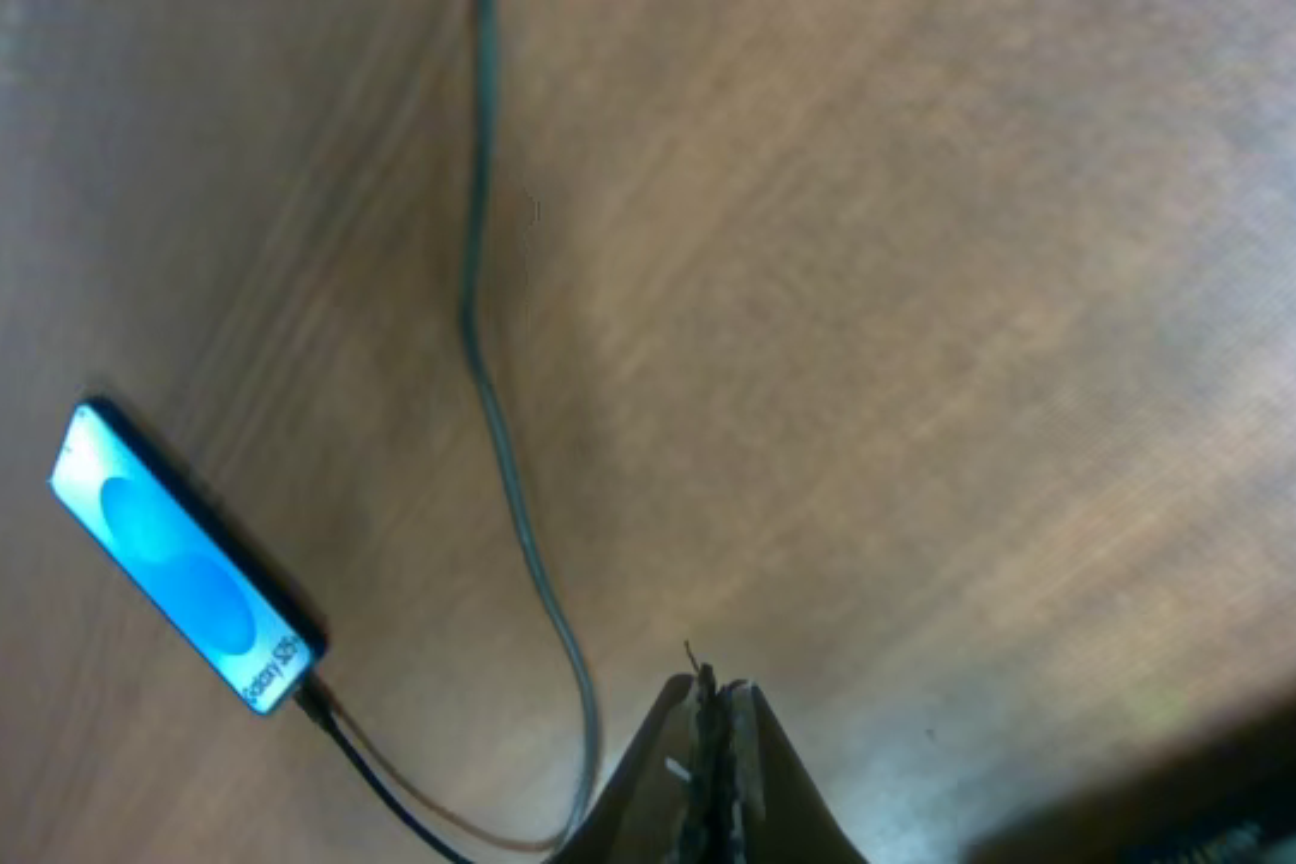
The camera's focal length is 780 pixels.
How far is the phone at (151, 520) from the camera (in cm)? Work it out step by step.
True size ≈ 15.9 cm
Opposite edges: (68, 431), (298, 679)
Apparent size = √((298 - 68)² + (679 - 431)²) = 338 px
Depth = focal length × true size / apparent size = 780 × 15.9 / 338 = 36.7 cm
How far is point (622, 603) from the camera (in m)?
0.286
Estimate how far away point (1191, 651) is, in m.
0.219
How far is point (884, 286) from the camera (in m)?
0.217
